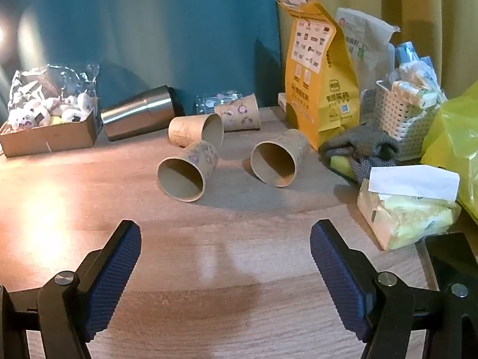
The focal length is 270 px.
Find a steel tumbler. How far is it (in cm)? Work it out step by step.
Location: (141, 116)
Edge pixels: (135, 95), (147, 133)
Span in the image = √((147 − 135)² + (133 − 95)²) = 40 px
True span ≈ 8.3 cm
Distance = focal length × true span / span in the image = 270 × 8.3 / 40 = 56.0 cm
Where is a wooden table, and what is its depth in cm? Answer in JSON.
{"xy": [230, 303], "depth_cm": 24.5}
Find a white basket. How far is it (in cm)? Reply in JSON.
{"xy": [403, 116], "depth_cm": 36.2}
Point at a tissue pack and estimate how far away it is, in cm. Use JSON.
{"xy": [407, 210], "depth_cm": 25.9}
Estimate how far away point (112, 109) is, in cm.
53.5
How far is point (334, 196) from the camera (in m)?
0.36
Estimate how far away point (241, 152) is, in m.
0.49
